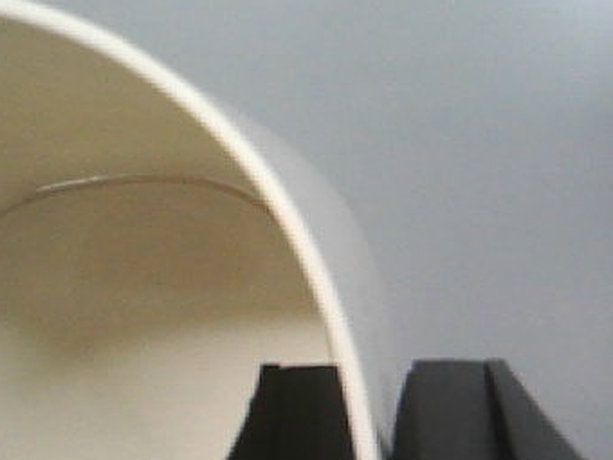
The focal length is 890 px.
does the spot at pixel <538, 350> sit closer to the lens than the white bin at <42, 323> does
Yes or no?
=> No
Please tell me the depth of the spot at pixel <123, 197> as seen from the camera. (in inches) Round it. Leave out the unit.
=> 7
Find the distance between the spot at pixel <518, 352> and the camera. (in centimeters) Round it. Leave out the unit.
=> 119
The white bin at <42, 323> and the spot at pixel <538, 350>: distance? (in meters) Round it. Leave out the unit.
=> 1.07
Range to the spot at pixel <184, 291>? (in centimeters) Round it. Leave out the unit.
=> 18
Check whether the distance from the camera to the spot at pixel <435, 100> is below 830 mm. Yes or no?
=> No
